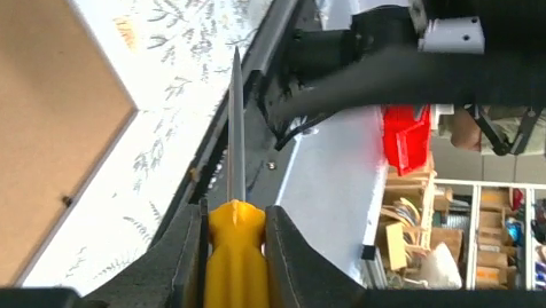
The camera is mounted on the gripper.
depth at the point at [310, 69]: 53.5 cm
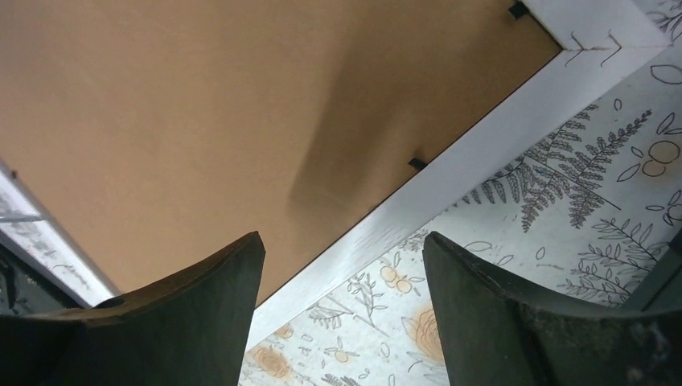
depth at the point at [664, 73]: 11.5 cm
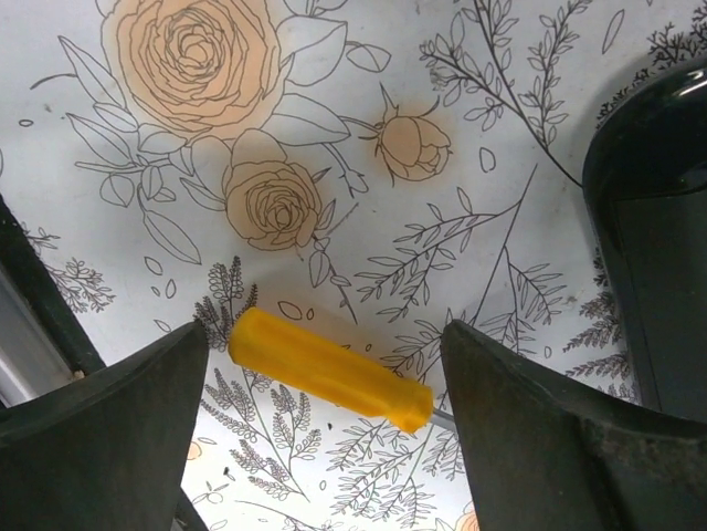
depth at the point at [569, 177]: 13.1 cm
